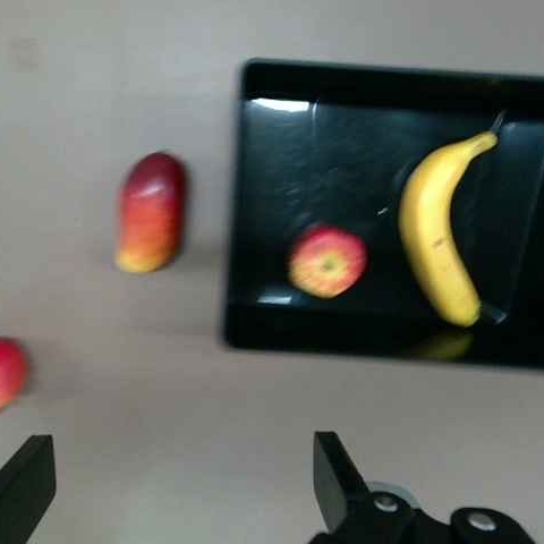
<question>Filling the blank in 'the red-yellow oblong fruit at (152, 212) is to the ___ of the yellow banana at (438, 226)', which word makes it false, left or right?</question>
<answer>right</answer>
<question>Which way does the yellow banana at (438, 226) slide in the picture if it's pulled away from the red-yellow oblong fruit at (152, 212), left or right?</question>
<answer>right</answer>
